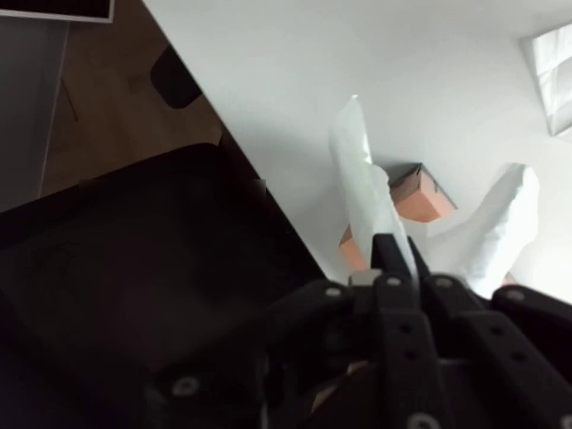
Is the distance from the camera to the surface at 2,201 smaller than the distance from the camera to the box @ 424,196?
nope

